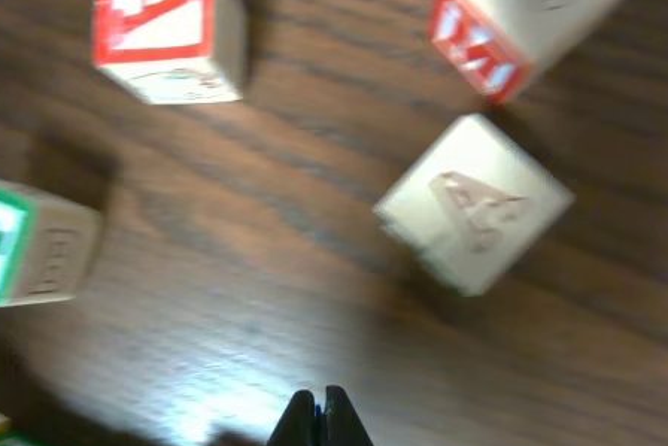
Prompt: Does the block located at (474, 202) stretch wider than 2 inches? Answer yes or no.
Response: no

